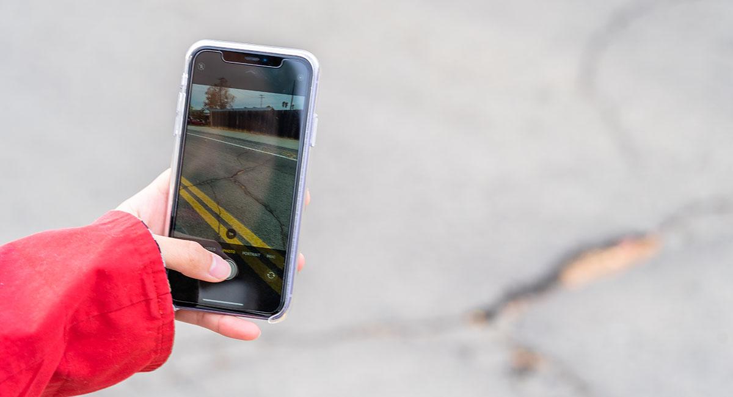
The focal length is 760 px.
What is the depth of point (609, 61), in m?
0.53
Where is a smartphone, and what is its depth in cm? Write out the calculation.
Pixel: (242, 172)
Edge pixels: (236, 315), (249, 44)
Apparent size = sqrt((249 - 236)^2 + (315 - 44)^2) = 271 px
Real size ≈ 14.4 cm
Depth = focal length * real size / apparent size = 760 * 14.4 / 271 = 40.4 cm
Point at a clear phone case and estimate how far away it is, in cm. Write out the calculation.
Pixel: (303, 151)
Edge pixels: (235, 44), (281, 319)
Apparent size = sqrt((281 - 235)^2 + (319 - 44)^2) = 279 px
Real size ≈ 14.9 cm
Depth = focal length * real size / apparent size = 760 * 14.9 / 279 = 40.6 cm
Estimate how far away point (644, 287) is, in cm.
52.4
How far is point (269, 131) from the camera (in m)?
0.40
